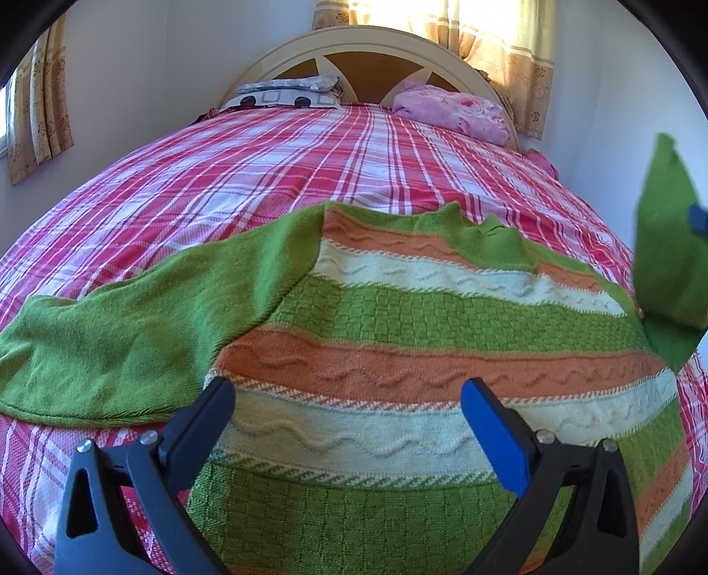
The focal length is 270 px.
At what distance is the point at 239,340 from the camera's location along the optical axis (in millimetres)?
135

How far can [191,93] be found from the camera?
138.0 centimetres

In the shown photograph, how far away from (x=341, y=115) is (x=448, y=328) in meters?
1.07

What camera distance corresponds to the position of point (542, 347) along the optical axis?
0.16m

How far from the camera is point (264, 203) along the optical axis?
26.7 centimetres

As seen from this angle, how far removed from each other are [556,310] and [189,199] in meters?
0.41

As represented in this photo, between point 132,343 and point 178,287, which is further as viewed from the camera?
point 178,287

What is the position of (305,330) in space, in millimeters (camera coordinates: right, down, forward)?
(-23, 17, 154)

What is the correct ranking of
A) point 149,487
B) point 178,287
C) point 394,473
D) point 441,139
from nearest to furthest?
point 149,487 < point 394,473 < point 178,287 < point 441,139

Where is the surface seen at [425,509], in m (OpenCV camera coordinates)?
(0.032, 0.085, 0.084)

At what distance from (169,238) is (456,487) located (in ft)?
0.93

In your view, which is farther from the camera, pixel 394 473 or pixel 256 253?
pixel 256 253

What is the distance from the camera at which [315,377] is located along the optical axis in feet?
0.44

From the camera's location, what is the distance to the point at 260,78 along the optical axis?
1.33 m

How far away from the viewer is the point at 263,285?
0.564ft

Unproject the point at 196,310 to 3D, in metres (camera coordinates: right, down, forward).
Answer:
(-0.095, 0.006, 0.156)

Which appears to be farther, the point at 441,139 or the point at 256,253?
the point at 441,139

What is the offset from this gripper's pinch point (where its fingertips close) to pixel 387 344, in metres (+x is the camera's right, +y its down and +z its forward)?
(0.024, -0.010, 0.025)

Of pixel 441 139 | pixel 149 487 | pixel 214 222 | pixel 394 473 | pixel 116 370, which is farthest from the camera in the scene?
pixel 441 139

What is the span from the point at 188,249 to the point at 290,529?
21.1 centimetres

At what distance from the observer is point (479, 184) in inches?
17.27

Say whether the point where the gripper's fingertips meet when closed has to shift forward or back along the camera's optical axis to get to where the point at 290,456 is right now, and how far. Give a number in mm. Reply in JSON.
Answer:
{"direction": "back", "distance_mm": 28}

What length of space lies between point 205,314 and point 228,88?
6.973ft

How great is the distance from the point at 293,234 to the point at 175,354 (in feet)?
0.41

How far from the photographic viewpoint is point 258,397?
4.62 inches

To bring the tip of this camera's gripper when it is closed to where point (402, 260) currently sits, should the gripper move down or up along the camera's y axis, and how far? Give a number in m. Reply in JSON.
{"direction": "up", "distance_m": 0.068}

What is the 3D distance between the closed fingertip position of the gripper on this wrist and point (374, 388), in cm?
1.7
